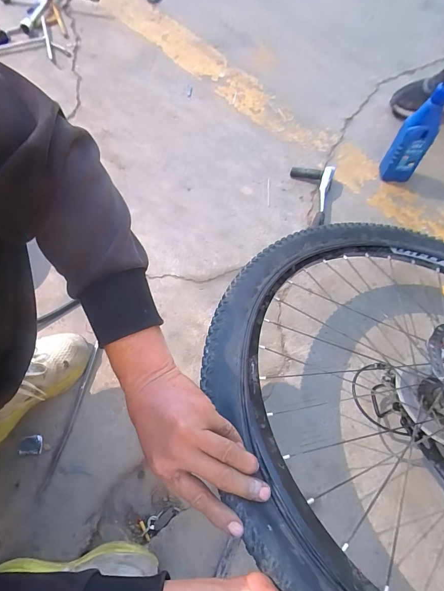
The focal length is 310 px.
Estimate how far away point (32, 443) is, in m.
0.55
